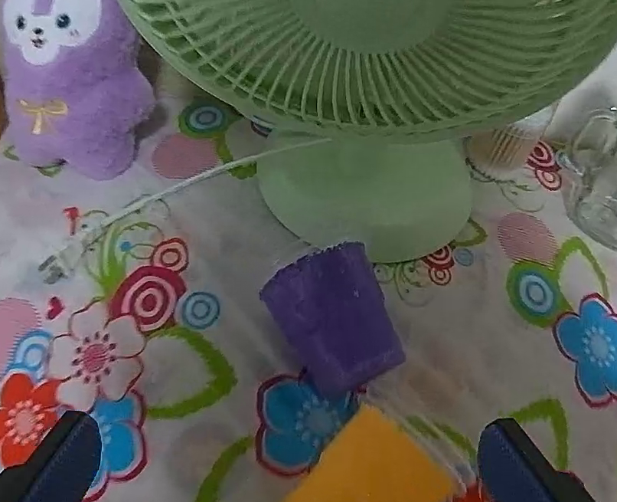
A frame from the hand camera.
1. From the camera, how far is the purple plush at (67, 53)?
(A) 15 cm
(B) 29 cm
(B)
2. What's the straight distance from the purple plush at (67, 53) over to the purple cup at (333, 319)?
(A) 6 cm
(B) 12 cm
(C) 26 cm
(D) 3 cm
(C)
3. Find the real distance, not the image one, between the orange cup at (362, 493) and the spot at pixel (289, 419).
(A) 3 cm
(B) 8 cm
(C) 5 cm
(B)
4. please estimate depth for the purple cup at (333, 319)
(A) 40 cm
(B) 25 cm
(B)
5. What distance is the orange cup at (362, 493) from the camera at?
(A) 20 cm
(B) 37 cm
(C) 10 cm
(A)
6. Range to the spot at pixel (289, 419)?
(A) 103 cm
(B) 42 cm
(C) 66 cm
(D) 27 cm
(D)
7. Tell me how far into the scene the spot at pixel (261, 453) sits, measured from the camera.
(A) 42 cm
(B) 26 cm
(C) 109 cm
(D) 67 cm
(B)
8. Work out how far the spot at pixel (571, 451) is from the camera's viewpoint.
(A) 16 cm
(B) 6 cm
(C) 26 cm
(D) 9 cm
(C)
